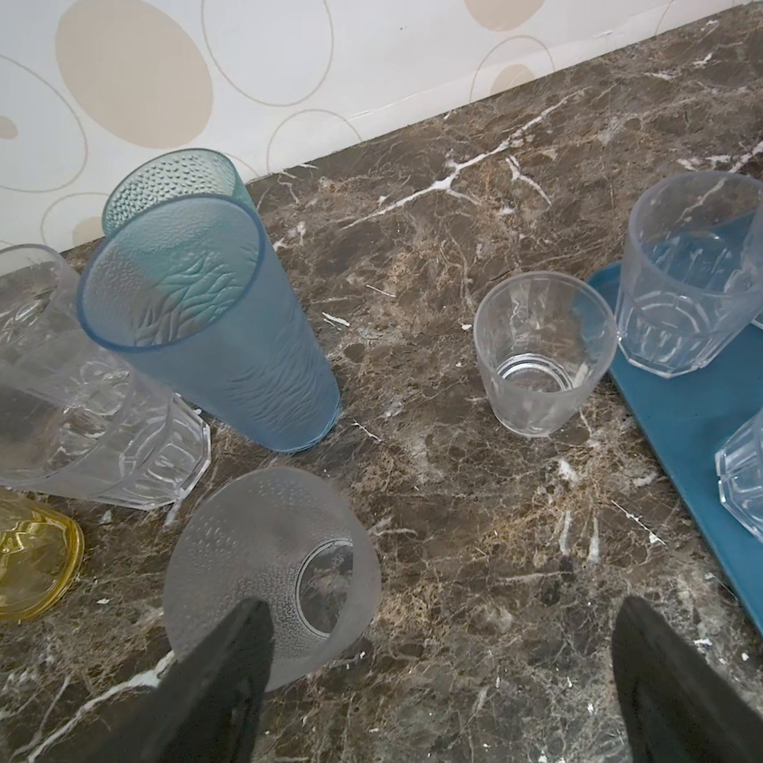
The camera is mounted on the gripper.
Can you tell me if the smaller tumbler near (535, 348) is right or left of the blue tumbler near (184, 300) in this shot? right
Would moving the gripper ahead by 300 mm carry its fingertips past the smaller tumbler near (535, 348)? yes
